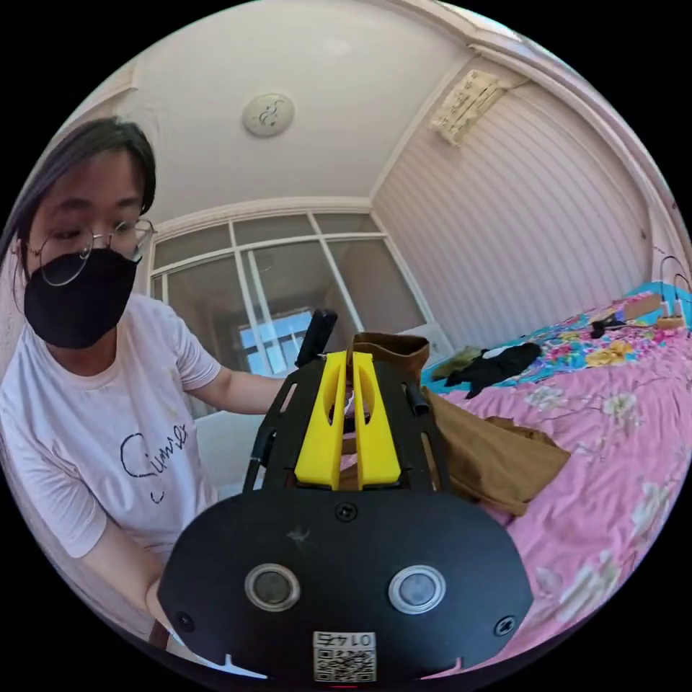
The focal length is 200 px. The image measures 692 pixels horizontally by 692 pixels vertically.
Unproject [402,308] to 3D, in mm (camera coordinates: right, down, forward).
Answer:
(686, -530, 2340)

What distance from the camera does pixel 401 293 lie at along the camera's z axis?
2397 millimetres

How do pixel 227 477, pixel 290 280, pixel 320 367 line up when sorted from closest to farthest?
pixel 320 367 → pixel 227 477 → pixel 290 280

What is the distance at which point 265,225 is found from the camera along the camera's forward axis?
1.991m

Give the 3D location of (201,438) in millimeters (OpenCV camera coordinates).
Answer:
(-1310, 776, 1468)

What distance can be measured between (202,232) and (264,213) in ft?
2.485

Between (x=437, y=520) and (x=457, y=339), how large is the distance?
2424 millimetres

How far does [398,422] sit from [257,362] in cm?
183.3

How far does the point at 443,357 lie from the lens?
2064 millimetres

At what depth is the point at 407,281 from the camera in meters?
2.443

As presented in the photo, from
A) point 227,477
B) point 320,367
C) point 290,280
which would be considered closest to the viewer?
point 320,367

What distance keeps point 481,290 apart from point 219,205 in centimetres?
298.8

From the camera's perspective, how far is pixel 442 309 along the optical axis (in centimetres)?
216.7

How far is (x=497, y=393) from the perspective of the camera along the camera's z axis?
2.264 ft

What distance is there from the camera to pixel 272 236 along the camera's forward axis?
1.997m

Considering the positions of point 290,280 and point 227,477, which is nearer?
point 227,477

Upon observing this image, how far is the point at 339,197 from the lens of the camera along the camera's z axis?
2288 mm

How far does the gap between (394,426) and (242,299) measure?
81.07 inches

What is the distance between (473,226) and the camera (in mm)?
1499

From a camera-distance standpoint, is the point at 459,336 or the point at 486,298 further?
the point at 459,336

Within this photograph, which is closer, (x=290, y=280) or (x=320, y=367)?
(x=320, y=367)

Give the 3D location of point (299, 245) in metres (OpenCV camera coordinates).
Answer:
(-0.525, -1.223, 2.084)

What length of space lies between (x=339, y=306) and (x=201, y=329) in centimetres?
139.0
